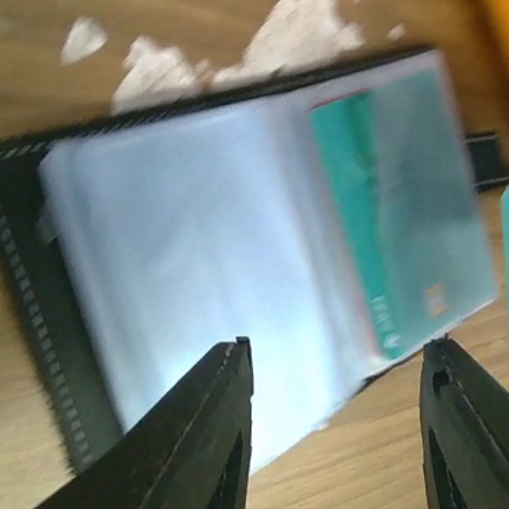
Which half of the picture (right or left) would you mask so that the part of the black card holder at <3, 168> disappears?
Left

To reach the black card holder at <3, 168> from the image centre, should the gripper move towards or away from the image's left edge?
Towards

